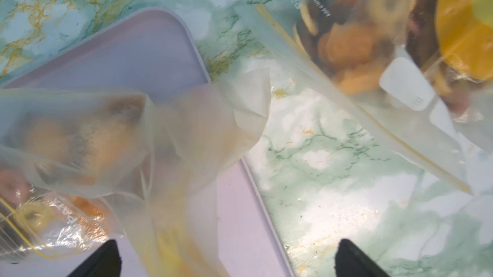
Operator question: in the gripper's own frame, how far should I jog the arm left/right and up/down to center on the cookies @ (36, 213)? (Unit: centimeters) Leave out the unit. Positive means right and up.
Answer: [-13.7, -4.7]
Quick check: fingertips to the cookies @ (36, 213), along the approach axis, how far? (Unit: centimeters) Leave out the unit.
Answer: 6.3
